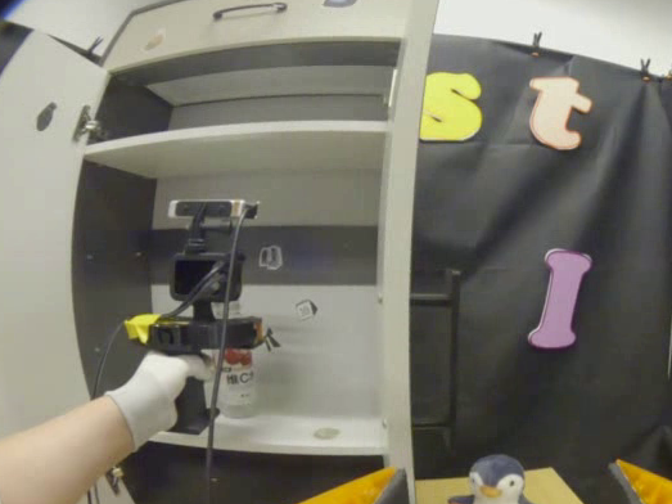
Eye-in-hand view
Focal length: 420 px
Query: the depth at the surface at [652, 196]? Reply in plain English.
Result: The surface at [652, 196] sits 34.7 in from the camera.
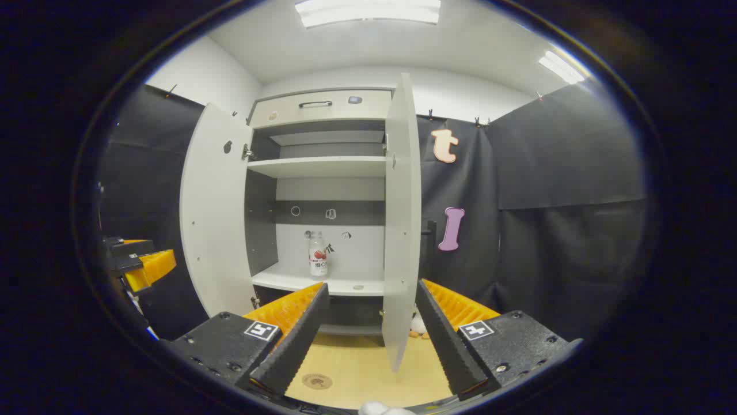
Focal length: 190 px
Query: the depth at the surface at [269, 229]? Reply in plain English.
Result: The surface at [269, 229] sits 27.3 in from the camera.
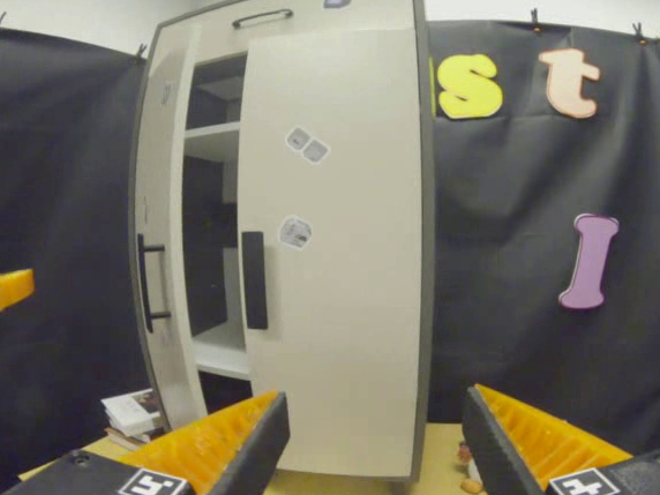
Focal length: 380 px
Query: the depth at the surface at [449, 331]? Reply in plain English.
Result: The surface at [449, 331] sits 39.2 in from the camera.
